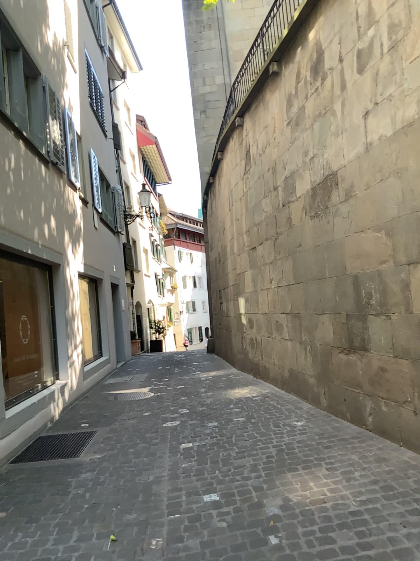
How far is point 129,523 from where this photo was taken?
2826 millimetres

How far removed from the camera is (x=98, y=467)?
152 inches

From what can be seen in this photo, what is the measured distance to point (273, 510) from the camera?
2.77 metres

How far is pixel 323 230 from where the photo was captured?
4746 millimetres

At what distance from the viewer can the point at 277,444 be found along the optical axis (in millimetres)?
3902

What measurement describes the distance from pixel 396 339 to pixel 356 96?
2.04 meters

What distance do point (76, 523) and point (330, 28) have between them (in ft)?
15.1

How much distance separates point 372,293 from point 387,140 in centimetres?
122

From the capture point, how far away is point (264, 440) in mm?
4062

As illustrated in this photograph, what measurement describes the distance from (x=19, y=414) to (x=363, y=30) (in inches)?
186

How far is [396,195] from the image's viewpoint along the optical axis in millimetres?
3471

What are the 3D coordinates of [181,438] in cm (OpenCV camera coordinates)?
(-28, 151, 443)

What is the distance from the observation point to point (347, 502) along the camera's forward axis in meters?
2.75

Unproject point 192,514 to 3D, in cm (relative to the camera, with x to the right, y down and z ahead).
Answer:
(-11, 144, 286)

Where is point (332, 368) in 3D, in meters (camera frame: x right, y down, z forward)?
(1.21, 0.89, 4.63)

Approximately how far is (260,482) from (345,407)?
1504mm

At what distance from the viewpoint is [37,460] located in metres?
4.15

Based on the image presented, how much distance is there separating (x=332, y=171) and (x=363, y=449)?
8.19 ft
